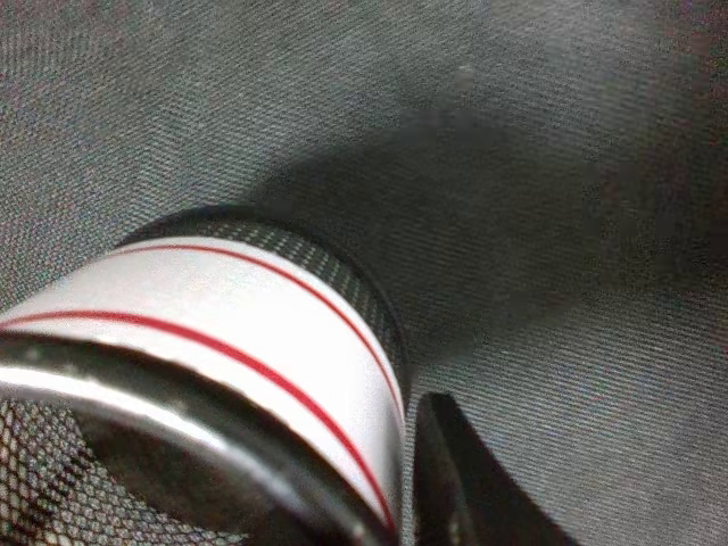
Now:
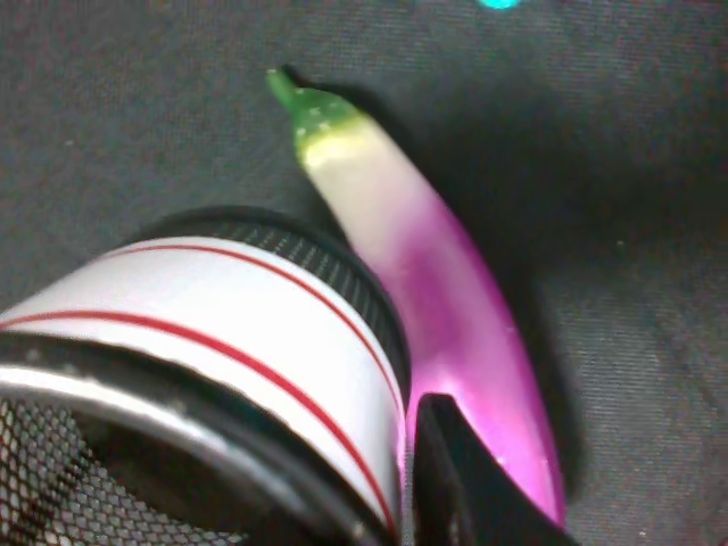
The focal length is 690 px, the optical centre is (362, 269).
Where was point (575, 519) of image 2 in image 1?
out of view
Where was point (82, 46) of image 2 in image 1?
out of view
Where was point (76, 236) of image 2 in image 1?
[416, 49]
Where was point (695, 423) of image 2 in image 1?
out of view
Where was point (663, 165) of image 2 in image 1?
out of view
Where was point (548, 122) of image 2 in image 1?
out of view
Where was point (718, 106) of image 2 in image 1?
out of view
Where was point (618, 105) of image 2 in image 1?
out of view
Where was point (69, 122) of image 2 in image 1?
out of view
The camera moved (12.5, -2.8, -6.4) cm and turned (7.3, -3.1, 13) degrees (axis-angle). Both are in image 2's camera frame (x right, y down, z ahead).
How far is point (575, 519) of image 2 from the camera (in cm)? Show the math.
In image 1: out of view, so can't triangulate
Depth ≈ 28.7 cm
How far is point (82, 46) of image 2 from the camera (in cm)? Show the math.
In image 1: out of view, so can't triangulate
Depth ≈ 26.0 cm
